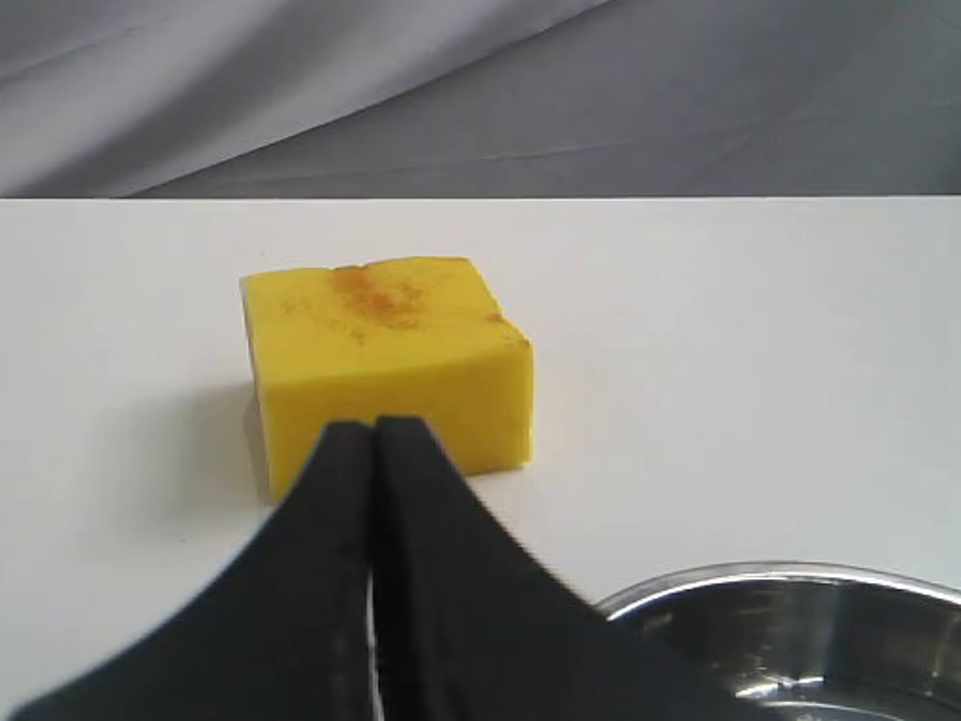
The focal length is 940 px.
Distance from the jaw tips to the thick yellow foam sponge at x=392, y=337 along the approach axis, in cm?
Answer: 24
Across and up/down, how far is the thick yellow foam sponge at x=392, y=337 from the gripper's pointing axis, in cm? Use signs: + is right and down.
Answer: 1, 8
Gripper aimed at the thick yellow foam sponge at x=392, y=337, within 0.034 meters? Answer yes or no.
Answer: no
